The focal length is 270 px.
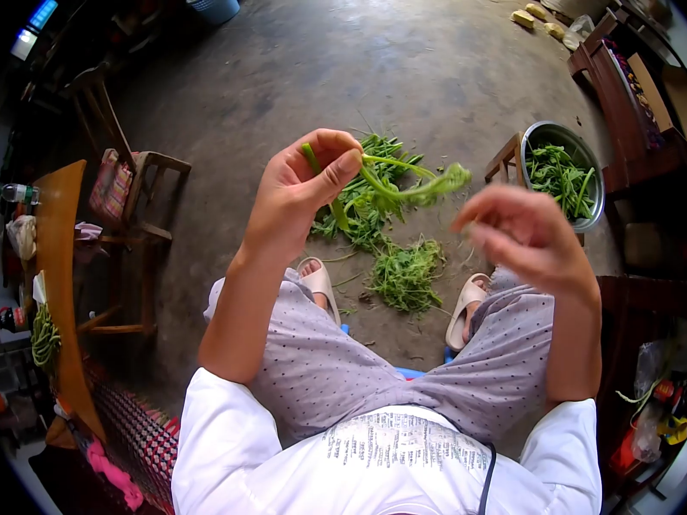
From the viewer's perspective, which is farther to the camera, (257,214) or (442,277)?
(442,277)

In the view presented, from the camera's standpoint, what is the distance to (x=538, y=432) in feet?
0.663

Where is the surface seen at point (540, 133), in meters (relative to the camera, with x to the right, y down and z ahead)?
(0.440, -0.284, 0.424)

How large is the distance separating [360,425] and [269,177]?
284mm

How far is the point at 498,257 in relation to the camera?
0.165 meters

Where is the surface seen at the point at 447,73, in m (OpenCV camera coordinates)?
(0.386, -0.709, 0.772)

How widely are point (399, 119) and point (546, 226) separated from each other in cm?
80.3

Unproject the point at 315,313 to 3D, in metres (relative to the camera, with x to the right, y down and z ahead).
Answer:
(-0.052, 0.103, 0.482)

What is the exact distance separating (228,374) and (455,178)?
320 mm

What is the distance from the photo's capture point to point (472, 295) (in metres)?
0.702

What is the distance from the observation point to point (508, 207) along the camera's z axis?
0.160 meters

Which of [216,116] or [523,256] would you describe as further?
[216,116]

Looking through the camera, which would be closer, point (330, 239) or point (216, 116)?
point (330, 239)

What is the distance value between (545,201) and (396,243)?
657 millimetres

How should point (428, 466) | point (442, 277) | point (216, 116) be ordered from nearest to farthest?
point (428, 466) < point (442, 277) < point (216, 116)

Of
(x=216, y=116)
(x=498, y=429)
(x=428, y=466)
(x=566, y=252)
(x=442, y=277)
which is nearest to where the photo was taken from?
(x=566, y=252)

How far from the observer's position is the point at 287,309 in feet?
1.340

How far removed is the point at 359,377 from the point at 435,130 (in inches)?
30.80

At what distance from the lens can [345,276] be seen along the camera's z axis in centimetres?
82.9

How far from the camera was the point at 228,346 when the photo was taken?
26.1 cm

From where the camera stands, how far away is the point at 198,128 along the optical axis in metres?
0.949

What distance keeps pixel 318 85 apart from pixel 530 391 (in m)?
1.113

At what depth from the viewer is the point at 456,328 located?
71.0 centimetres
